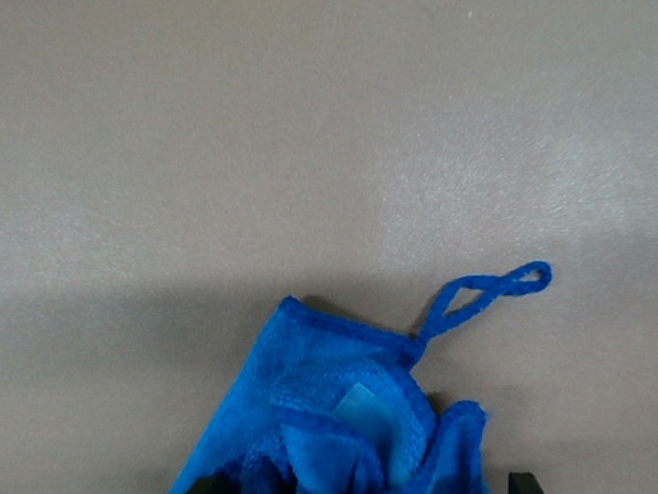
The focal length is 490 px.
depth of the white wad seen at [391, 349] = not in this picture
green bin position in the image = not in this picture
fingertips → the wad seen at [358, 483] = 3.0 cm
